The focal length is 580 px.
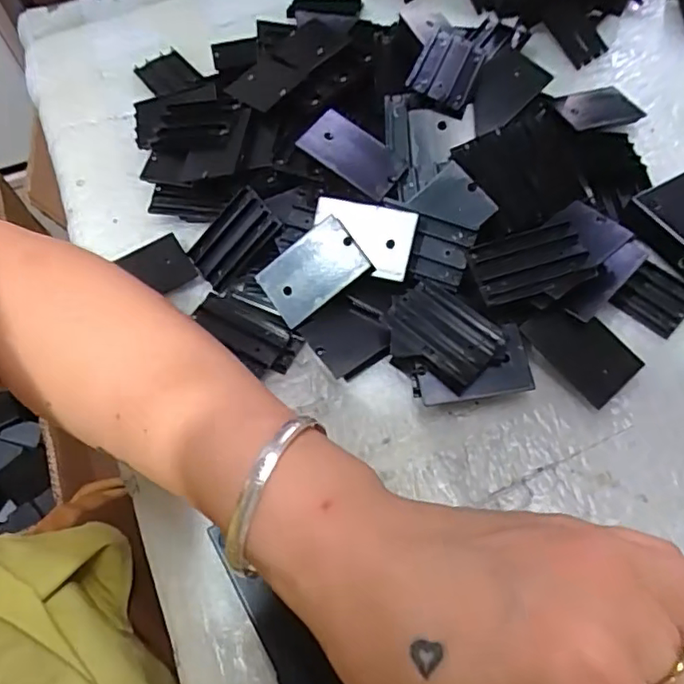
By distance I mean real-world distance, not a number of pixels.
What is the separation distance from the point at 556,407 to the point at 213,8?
42.9cm

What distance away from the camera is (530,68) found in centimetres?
33.4

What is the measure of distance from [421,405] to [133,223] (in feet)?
0.691

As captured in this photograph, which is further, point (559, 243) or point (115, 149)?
point (115, 149)

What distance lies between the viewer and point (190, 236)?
0.358m

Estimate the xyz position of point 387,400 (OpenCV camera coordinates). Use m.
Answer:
(0.024, 0.030, 0.302)

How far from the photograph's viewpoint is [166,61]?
436mm

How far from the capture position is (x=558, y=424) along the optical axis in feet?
0.946

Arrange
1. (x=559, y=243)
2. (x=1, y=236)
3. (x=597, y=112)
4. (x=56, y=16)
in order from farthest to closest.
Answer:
(x=56, y=16) > (x=597, y=112) > (x=559, y=243) > (x=1, y=236)

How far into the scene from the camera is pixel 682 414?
28.7 centimetres

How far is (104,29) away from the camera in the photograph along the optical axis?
0.465 m

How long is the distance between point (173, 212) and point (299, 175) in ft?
0.281

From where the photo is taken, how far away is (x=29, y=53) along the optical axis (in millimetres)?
455

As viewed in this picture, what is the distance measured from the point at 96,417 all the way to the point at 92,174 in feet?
0.763

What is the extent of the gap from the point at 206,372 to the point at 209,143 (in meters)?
0.197

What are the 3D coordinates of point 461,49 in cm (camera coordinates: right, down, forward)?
(6.8, -16.7, 33.3)

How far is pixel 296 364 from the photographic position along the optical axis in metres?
0.314

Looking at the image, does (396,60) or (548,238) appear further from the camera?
(396,60)

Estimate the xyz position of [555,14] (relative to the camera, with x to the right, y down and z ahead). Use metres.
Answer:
(0.159, -0.245, 0.436)

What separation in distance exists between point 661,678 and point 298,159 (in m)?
0.275

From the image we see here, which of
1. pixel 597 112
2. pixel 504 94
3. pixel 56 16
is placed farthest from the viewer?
pixel 56 16

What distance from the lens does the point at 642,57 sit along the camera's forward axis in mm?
412

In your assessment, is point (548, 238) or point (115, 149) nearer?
point (548, 238)
